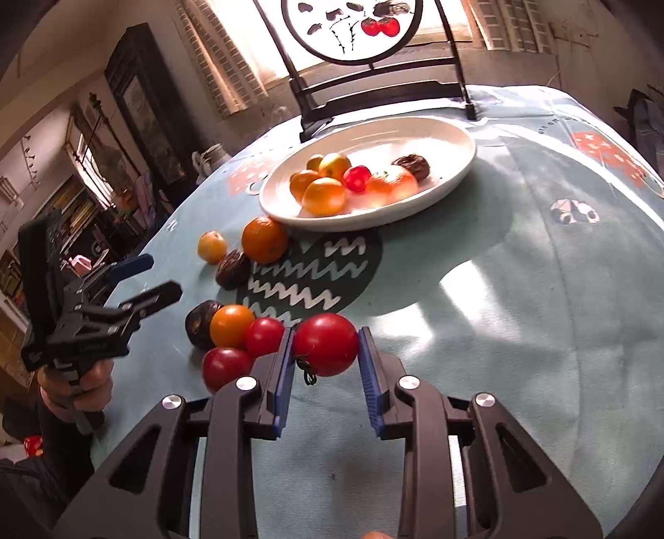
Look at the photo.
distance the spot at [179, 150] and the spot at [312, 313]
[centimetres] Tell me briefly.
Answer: Somewhere around 165.8 cm.
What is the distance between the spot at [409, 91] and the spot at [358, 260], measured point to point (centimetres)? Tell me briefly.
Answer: About 42.3 cm apart.
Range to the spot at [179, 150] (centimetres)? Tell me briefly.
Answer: Somewhere near 129.7 cm.
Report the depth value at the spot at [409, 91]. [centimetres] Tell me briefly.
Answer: Looks like 40.0 cm.
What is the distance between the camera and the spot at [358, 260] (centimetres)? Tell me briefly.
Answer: 20.6 cm or so.
